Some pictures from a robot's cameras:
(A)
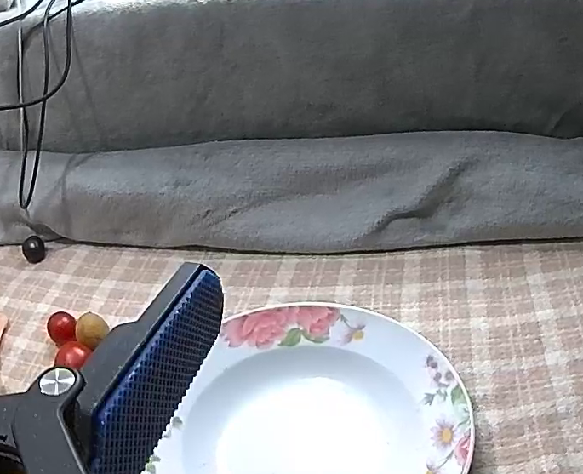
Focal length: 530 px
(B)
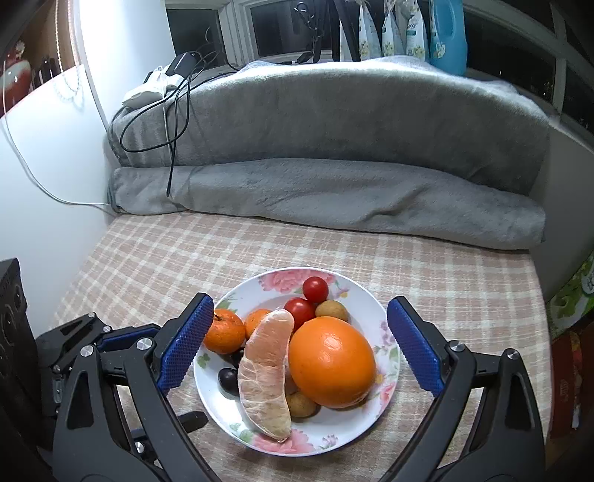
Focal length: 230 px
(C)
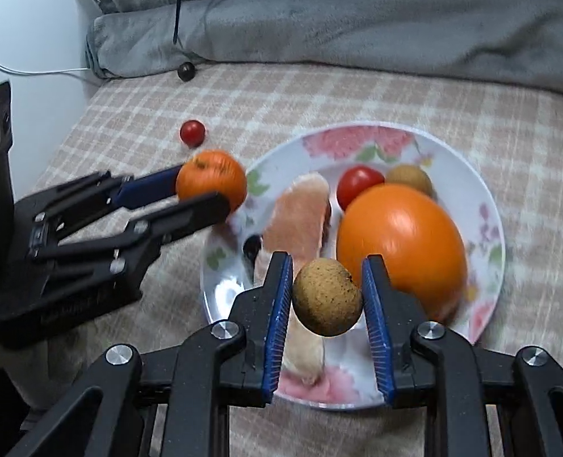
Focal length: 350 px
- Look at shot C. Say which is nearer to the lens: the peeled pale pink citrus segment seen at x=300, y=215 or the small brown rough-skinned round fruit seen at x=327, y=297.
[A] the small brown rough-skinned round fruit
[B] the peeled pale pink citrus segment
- [A] the small brown rough-skinned round fruit
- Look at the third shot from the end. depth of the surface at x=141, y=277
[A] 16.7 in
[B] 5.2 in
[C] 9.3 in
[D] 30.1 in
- [A] 16.7 in
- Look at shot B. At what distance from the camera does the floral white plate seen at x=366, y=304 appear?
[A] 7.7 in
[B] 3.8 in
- [A] 7.7 in
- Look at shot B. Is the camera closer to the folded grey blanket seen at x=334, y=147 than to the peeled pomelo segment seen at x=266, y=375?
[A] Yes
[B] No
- [B] No
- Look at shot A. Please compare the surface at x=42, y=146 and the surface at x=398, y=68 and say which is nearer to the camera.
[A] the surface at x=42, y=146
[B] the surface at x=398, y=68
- [B] the surface at x=398, y=68
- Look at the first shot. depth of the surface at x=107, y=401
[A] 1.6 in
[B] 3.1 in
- [B] 3.1 in
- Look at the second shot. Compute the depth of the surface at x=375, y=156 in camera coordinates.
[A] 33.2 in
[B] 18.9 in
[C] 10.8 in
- [C] 10.8 in
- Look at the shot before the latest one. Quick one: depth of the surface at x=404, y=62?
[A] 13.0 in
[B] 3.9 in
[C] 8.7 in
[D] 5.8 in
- [C] 8.7 in
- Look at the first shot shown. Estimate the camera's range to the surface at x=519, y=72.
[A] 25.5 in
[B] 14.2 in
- [B] 14.2 in
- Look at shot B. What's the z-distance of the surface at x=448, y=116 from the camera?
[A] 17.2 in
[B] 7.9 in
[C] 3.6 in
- [B] 7.9 in
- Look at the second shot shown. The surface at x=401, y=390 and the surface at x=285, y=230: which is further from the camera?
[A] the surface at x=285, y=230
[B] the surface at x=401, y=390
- [A] the surface at x=285, y=230
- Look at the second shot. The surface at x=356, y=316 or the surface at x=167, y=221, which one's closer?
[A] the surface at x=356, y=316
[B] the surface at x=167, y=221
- [A] the surface at x=356, y=316
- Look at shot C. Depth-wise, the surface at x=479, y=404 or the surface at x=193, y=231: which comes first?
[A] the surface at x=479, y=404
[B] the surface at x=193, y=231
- [A] the surface at x=479, y=404
